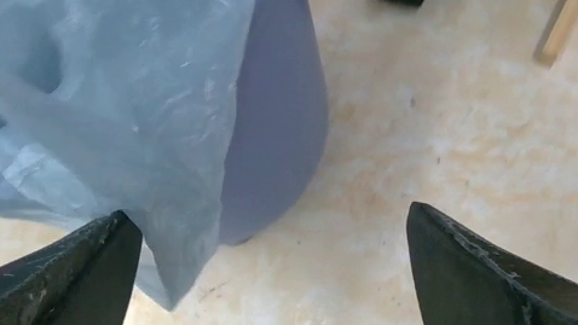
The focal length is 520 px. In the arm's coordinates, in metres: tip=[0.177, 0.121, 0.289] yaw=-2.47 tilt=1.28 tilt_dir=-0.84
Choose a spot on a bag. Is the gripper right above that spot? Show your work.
Bag: pixel (13, 12)
Where the gripper would land: (357, 307)
Error right in the image ≈ -0.073 m
Error up in the image ≈ 0.058 m
Image right, in the arm's axes = (cos(yaw), sin(yaw)) = (cos(-2.47), sin(-2.47)) = (-0.783, -0.622)
Image up, in the arm's axes = (-sin(yaw), cos(yaw)) = (0.622, -0.783)
Move = error right * image right + error up * image up = -0.073 * (-0.783, -0.622) + 0.058 * (0.622, -0.783) = (0.093, 0.000) m
Goal = tip + move = (0.177, 0.121) + (0.093, 0.000) = (0.270, 0.121) m
Length of the move = sqrt(0.093^2 + 0.000^2) = 0.093 m
Lined up (within 0.02 m)? 0.093 >= 0.02, so no
